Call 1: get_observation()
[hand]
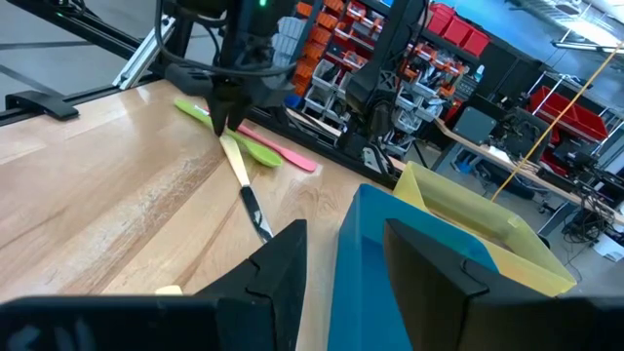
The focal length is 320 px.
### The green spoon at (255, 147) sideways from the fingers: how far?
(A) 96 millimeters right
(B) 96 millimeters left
B

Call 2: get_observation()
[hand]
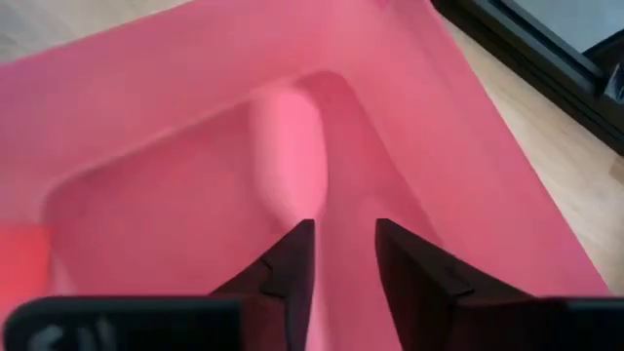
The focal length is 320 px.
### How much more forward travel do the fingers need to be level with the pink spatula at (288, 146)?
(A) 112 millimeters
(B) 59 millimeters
B

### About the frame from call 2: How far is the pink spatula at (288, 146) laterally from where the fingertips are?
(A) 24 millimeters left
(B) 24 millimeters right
A

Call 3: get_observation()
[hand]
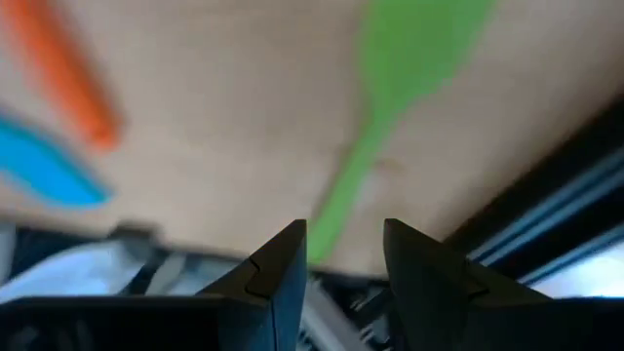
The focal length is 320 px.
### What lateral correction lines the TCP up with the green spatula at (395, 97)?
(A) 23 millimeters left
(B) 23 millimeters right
B

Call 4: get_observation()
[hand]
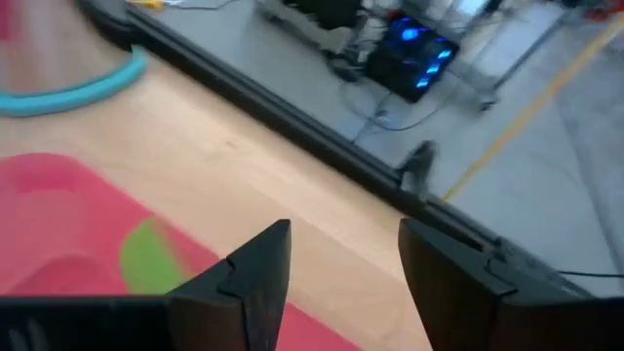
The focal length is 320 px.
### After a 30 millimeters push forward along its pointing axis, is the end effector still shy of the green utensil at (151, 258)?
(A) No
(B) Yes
B

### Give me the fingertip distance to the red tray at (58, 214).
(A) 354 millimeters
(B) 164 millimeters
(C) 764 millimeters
B

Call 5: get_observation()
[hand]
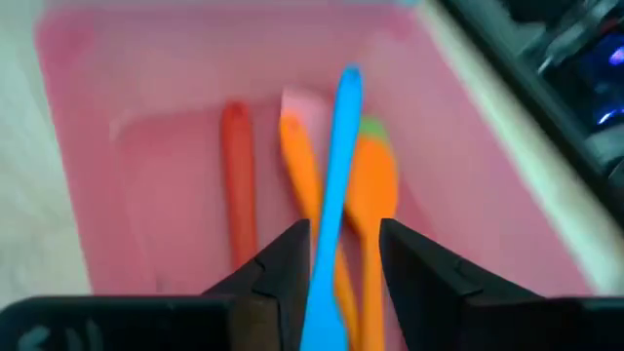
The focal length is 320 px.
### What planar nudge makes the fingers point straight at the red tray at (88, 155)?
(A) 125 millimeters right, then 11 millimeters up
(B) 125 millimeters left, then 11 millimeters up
B

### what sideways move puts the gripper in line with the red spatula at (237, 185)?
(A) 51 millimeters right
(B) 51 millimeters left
B

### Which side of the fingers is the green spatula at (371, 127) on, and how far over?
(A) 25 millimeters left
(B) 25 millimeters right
B

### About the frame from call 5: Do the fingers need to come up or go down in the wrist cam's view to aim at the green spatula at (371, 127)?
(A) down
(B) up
B

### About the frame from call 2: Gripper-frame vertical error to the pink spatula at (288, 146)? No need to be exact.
14 millimeters up

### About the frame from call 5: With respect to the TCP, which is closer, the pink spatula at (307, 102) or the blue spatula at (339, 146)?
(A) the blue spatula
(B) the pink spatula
A

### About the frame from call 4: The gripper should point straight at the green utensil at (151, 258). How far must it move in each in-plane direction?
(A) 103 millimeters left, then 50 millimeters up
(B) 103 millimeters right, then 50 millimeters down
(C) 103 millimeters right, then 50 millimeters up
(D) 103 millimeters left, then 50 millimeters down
D

